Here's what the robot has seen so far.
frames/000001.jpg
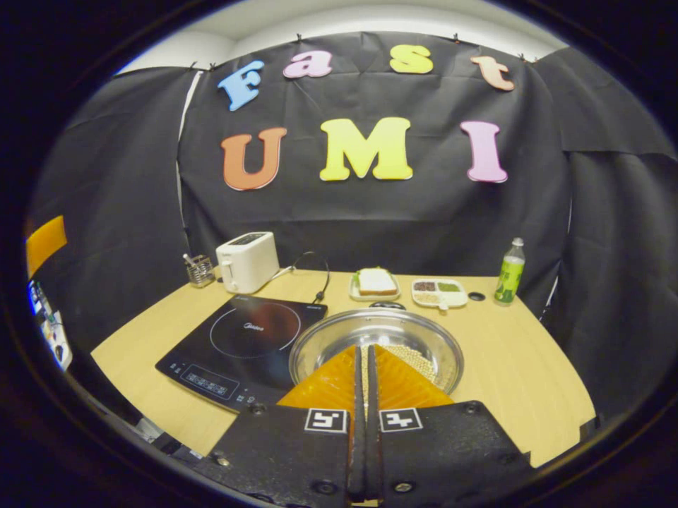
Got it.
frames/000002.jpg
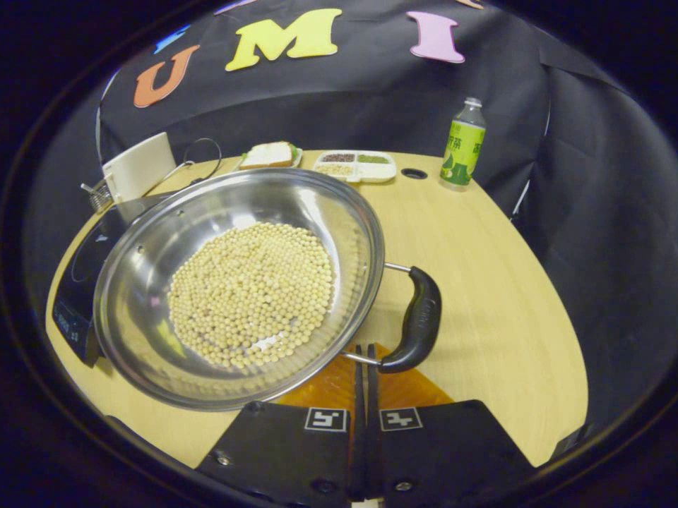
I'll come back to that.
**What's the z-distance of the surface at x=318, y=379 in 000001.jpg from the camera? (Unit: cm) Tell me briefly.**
Close to 10.2 centimetres.

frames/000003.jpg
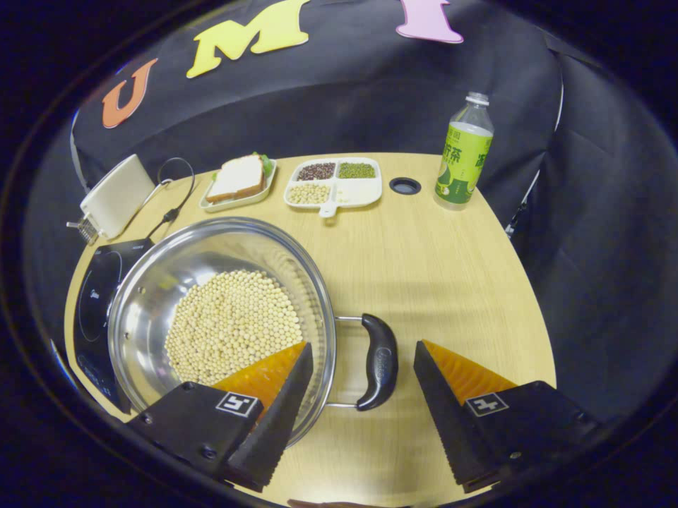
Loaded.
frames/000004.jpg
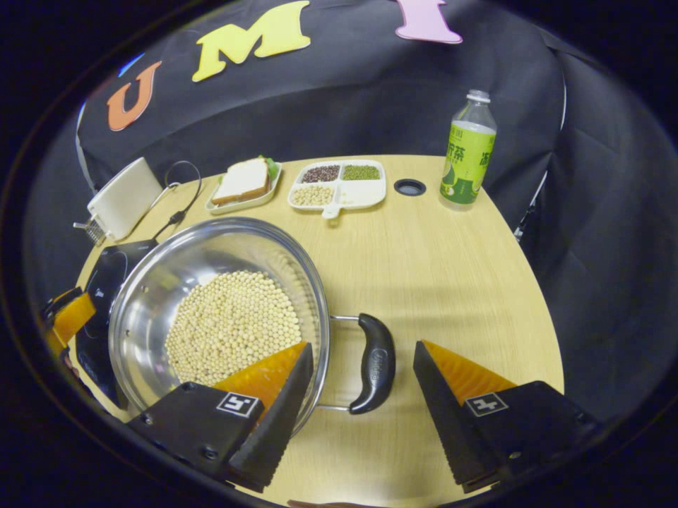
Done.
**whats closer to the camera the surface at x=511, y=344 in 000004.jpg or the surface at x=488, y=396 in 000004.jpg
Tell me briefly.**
The surface at x=488, y=396 in 000004.jpg.

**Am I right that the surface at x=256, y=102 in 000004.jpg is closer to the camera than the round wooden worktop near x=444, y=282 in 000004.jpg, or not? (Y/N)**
N.

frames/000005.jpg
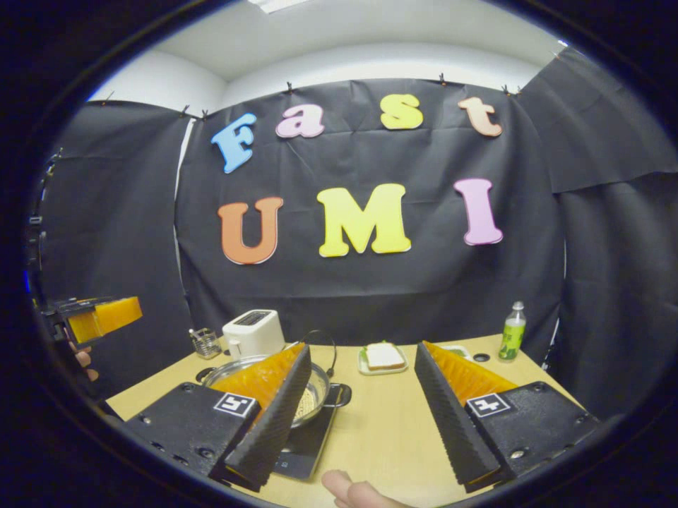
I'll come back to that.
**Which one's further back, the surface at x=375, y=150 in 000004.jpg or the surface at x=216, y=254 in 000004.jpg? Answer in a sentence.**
I think the surface at x=375, y=150 in 000004.jpg.

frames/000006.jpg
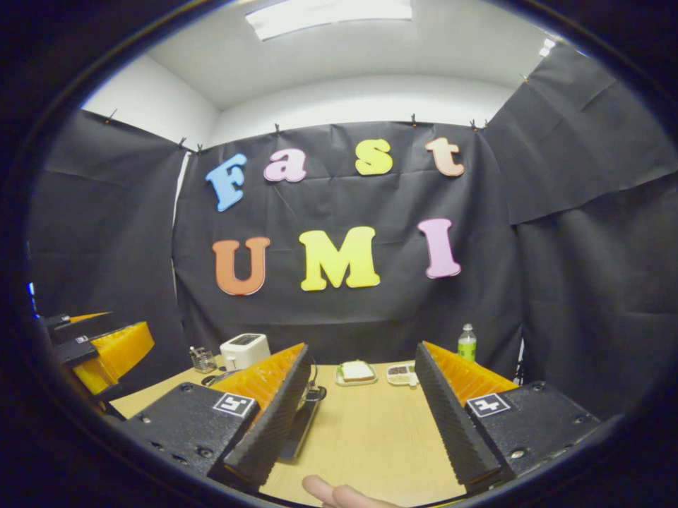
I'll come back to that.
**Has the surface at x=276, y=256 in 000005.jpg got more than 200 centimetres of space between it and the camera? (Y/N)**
N.

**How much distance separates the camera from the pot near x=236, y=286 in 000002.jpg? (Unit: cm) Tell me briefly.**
20.8 centimetres, roughly.

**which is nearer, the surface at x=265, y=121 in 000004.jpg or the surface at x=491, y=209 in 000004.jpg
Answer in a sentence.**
The surface at x=491, y=209 in 000004.jpg is closer to the camera.

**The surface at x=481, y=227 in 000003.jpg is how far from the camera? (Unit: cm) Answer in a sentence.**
The camera is 29.9 centimetres from the surface at x=481, y=227 in 000003.jpg.

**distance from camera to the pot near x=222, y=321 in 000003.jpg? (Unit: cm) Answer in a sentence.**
It's about 23.1 centimetres away.

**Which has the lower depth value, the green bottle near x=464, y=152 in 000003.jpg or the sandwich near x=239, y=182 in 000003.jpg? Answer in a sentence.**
It's the green bottle.

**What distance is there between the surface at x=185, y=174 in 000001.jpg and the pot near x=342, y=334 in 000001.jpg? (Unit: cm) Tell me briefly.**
Best guess: 107.5 centimetres.

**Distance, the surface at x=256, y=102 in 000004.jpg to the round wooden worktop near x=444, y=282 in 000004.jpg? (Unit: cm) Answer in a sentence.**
It's about 65.9 centimetres.

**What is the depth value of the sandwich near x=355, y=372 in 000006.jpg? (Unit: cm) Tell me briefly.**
Roughly 70.5 centimetres from the viewpoint.

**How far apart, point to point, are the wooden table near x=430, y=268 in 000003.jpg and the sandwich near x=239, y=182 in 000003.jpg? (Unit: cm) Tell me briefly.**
36.1 centimetres

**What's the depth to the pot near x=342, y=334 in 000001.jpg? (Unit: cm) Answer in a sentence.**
The pot near x=342, y=334 in 000001.jpg sits about 41.8 centimetres away.

